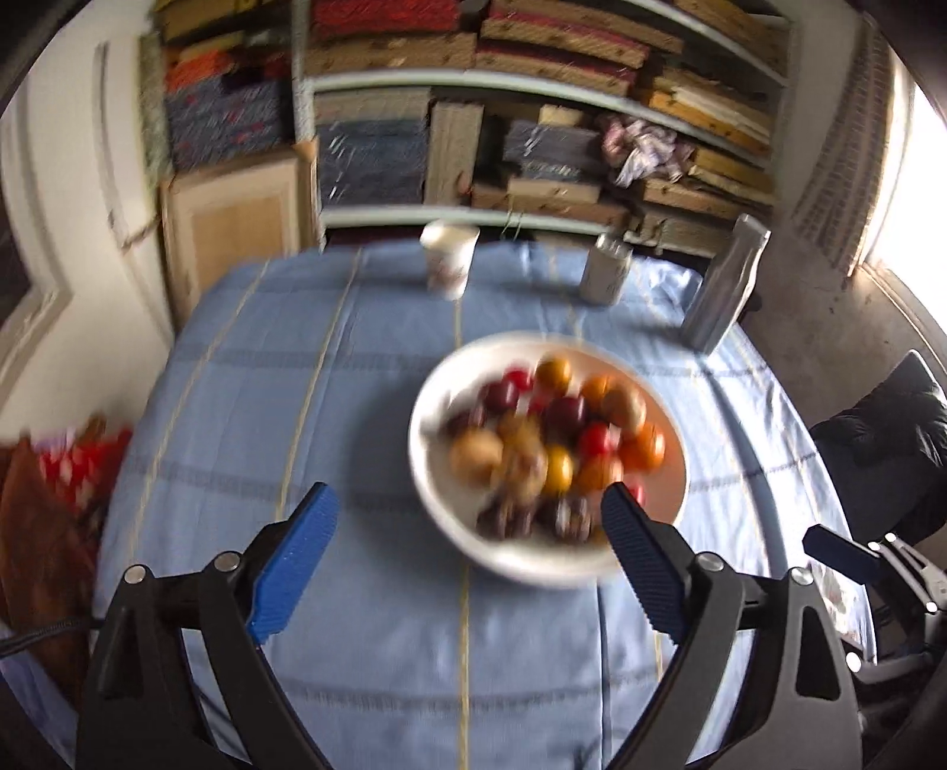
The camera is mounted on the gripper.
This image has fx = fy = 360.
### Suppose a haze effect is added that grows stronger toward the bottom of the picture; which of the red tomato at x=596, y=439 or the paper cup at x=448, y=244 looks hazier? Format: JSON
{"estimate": "the red tomato"}

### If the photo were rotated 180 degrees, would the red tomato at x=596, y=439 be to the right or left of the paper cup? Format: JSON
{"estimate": "left"}

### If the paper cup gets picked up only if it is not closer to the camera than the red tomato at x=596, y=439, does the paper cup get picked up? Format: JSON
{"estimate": "yes"}

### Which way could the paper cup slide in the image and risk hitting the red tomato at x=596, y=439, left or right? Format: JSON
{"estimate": "right"}

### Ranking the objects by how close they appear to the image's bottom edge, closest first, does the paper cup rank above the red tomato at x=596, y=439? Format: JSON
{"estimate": "no"}

